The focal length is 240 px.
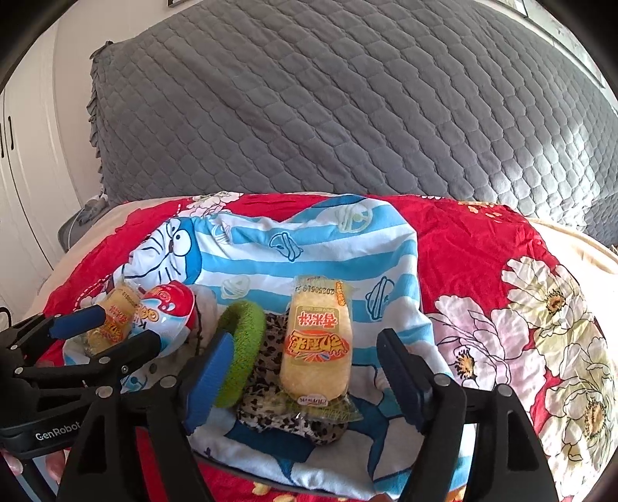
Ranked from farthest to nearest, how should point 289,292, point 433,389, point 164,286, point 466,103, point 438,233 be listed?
point 466,103 → point 438,233 → point 289,292 → point 164,286 → point 433,389

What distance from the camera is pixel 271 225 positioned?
24.9cm

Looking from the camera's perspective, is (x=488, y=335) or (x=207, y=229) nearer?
(x=488, y=335)

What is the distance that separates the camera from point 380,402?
11.9 centimetres

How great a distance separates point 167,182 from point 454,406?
64.2 centimetres

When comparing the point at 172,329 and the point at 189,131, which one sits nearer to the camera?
the point at 172,329

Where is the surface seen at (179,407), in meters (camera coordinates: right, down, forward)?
(-0.044, 0.047, 0.063)

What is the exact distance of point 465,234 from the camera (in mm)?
251

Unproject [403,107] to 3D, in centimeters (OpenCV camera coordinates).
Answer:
(17.6, -29.7, 33.3)

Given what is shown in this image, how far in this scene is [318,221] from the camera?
0.238 meters

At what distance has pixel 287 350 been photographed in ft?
0.410

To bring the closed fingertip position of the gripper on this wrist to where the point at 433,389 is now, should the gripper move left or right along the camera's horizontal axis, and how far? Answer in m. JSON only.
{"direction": "right", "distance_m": 0.045}

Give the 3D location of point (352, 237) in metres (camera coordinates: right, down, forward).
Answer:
(0.041, -0.030, 0.214)

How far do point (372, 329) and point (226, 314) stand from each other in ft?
0.385

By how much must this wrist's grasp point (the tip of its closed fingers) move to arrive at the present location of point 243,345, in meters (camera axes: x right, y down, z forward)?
(-0.040, 0.010, 0.007)

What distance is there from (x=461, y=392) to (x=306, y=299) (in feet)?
0.351

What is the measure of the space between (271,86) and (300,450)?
1.711 ft

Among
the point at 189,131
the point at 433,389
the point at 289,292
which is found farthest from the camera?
the point at 189,131

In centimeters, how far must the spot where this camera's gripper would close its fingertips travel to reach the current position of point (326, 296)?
3.2

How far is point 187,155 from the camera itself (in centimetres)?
44.7

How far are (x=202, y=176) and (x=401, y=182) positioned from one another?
428 mm

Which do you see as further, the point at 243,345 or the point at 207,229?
the point at 207,229

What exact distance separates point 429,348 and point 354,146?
15.45 inches

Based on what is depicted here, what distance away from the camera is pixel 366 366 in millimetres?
159

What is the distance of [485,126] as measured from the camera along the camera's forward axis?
30.5cm

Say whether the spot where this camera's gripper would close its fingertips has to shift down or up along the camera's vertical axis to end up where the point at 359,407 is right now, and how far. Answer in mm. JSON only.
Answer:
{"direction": "down", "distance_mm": 51}

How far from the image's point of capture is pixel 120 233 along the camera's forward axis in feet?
1.147
